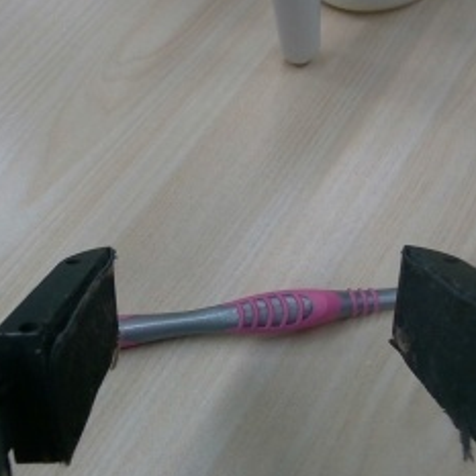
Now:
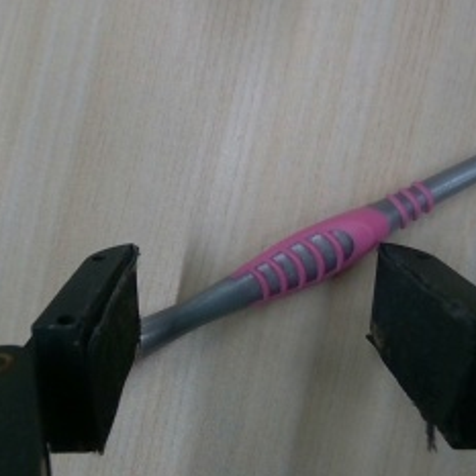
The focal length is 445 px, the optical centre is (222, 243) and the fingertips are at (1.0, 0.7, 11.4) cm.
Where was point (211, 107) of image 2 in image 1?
[254, 200]
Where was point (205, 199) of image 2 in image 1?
[226, 255]
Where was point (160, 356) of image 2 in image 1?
[145, 360]
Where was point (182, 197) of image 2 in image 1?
[211, 249]
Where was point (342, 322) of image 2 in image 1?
[288, 374]
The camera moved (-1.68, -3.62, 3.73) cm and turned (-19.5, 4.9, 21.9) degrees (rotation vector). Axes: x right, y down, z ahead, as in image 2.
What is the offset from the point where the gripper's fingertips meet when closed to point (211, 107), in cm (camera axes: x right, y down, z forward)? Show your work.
In image 1: (254, 200)
Lens distortion: small
With the camera's turn undone = (254, 200) rotated by (19.5, -4.9, -21.9) degrees = (167, 37)
Disparity in y = 37 - 107 = -70 px
Pixels from centre = 37 - 243 = -206 px
Depth = (focal length * move down - pixels from centre * move ahead) / disparity = (445 * (-3.62) - (-206) * 3.73) / (-70) = (-1610.9 - (-768.38)) / (-70) = -842.52 / (-70) = 12.0 cm
Right of the camera = (x - centre x) * depth / focal length = (211 - 222) * 12.0 / 445 = -0.3 cm
Down from the camera = (y - centre y) * depth / focal length = (107 - 243) * 12.0 / 445 = -3.7 cm
From the fingertips = (right, down, depth) - fingertips = (-0.3, -3.7, 12.0) - (1.0, 0.7, 11.4) = (-1.3, -4.4, 0.6) cm
Would closing now pinch that exact spot? no
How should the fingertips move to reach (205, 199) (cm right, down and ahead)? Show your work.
In image 1: (226, 255)
Lens distortion: small
With the camera's turn undone = (226, 255) rotated by (19.5, -4.9, -21.9) degrees = (162, 107)
Disparity in y = 107 - 199 = -92 px
Pixels from centre = 107 - 243 = -136 px
Depth = (focal length * move down - pixels from centre * move ahead) / disparity = (445 * (-3.62) - (-136) * 3.73) / (-92) = (-1610.9 - (-507.28)) / (-92) = -1103.62 / (-92) = 12.0 cm
Right of the camera = (x - centre x) * depth / focal length = (205 - 222) * 12.0 / 445 = -0.5 cm
Down from the camera = (y - centre y) * depth / focal length = (199 - 243) * 12.0 / 445 = -1.2 cm
From the fingertips = (right, down, depth) - fingertips = (-0.5, -1.2, 12.0) - (1.0, 0.7, 11.4) = (-1.5, -1.9, 0.6) cm
Would closing now pinch that exact spot? maybe
